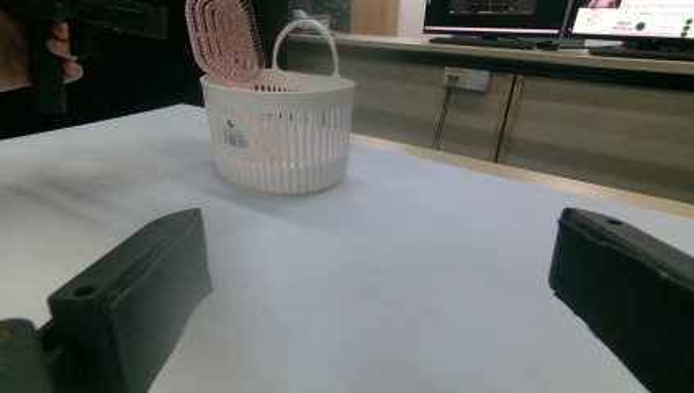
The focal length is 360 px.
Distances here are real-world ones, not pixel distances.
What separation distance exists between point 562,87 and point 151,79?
141.5 centimetres

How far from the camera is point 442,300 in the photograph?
227mm

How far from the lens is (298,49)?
5.368 ft

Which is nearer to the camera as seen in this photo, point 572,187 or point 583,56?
point 572,187

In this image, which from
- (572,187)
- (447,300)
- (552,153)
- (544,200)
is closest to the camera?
(447,300)

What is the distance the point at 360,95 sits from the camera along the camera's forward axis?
165.6 centimetres

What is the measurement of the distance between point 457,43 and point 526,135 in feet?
1.60

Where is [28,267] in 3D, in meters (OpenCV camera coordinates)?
(-0.217, 0.049, 0.241)

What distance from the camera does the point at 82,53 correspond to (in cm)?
31.4

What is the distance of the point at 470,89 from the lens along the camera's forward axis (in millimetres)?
1387

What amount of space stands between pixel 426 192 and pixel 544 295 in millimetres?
159

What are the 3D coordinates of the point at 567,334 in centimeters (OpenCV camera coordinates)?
(12.9, 8.0, 20.4)

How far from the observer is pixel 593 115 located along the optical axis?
124.7cm

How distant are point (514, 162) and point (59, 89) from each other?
1.47 m

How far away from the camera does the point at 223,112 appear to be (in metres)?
0.32

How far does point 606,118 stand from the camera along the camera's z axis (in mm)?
1231

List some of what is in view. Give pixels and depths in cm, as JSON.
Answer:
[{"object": "brush", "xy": [223, 36], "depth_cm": 36.9}, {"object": "basket", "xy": [280, 138], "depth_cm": 31.5}]

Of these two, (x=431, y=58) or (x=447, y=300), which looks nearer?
(x=447, y=300)
